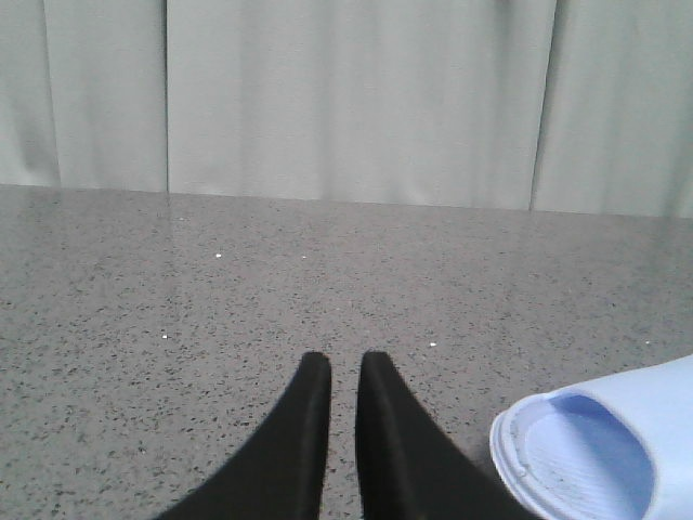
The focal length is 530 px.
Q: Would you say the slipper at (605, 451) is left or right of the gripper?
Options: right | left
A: right
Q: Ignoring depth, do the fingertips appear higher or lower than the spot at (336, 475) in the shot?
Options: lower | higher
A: higher
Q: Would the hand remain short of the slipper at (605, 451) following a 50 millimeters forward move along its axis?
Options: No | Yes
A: Yes
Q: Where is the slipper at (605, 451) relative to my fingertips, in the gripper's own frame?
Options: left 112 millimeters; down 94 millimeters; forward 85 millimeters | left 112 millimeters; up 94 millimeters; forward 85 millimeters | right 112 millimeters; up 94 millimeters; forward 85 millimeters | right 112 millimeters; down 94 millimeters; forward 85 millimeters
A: right 112 millimeters; down 94 millimeters; forward 85 millimeters
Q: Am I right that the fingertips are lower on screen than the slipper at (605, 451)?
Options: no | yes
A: no
